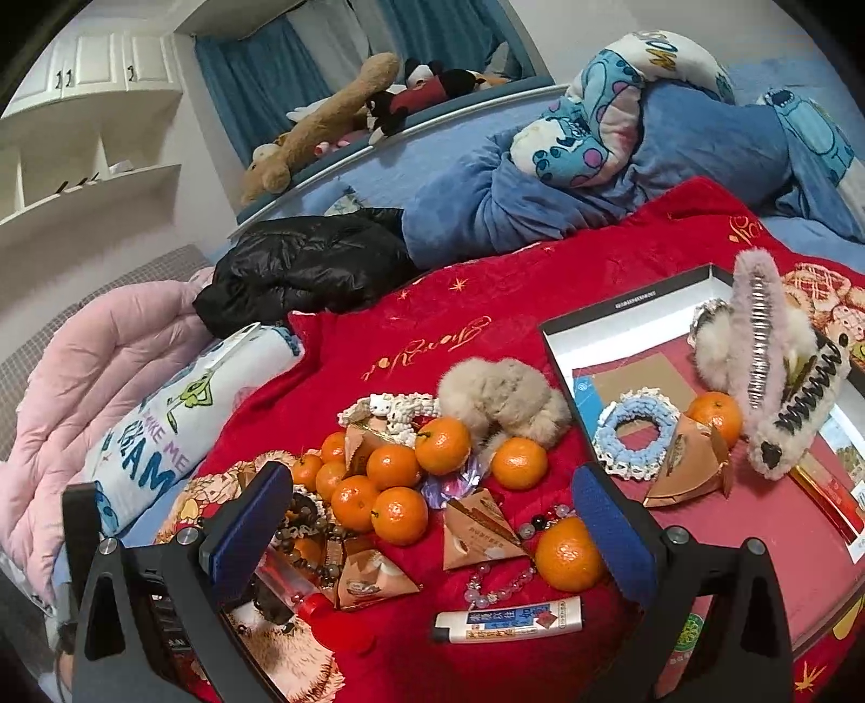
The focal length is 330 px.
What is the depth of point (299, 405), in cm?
45.2
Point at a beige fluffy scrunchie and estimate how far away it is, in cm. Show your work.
Location: (503, 400)
Endpoints: (462, 361), (531, 440)
Size in the image = sqrt((531 - 462)^2 + (440 - 361)^2) = 105 px
Real size ≈ 7.5 cm
Distance from the camera = focal length * real size / size in the image = 330 * 7.5 / 105 = 23.6 cm
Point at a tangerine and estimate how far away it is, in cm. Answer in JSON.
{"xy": [714, 414], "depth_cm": 13.6}
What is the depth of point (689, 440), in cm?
12.1
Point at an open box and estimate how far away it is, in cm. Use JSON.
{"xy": [622, 309], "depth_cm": 27.9}
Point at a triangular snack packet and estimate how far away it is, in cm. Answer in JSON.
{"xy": [481, 533], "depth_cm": 15.7}
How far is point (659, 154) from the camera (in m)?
0.394
